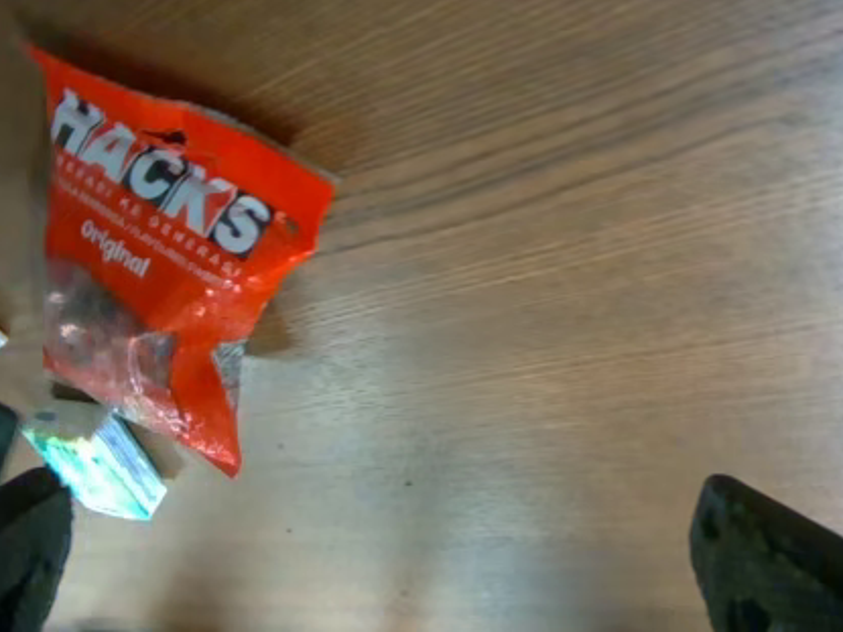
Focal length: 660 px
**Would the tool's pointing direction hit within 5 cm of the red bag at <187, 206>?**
No.

